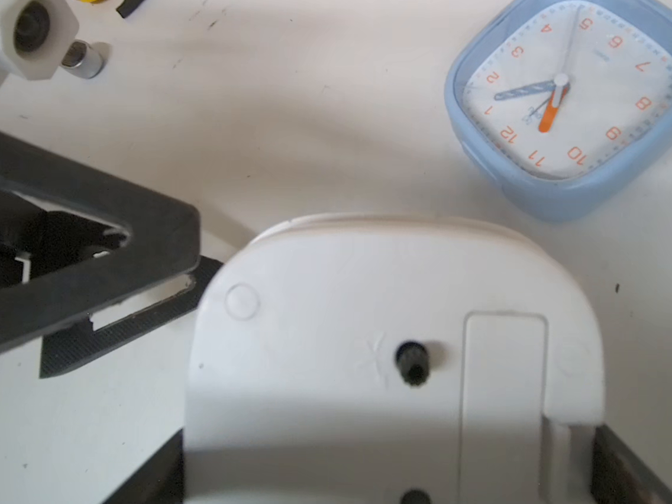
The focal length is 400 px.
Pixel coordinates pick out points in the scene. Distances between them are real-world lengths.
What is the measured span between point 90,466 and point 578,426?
0.25 metres

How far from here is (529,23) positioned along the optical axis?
175mm

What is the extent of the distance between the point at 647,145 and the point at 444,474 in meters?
0.14

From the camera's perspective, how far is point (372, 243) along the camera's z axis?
7.5cm

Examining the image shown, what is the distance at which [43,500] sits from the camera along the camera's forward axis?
239 mm

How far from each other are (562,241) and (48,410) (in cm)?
29.4

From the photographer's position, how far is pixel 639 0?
14.5cm

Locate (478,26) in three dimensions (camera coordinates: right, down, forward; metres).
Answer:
(0.088, -0.130, 0.228)

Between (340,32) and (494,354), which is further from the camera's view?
(340,32)

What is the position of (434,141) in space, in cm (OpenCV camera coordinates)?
(5.6, -5.8, 21.5)

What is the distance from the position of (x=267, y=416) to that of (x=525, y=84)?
0.17m

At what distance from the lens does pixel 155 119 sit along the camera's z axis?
0.31 m

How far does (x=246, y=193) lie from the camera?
25.1 centimetres

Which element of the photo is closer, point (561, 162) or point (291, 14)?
point (561, 162)

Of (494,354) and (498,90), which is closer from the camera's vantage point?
(494,354)

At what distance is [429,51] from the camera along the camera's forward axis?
235 millimetres

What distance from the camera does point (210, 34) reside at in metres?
0.32

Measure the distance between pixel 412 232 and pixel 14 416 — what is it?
0.959ft

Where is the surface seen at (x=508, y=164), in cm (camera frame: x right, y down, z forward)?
(7.3, -3.4, 15.7)

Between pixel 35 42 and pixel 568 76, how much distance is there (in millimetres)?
188

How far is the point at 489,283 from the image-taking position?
7.2cm

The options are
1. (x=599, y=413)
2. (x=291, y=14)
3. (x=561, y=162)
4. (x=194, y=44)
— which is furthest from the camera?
(x=194, y=44)

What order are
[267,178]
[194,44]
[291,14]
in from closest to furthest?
1. [267,178]
2. [291,14]
3. [194,44]
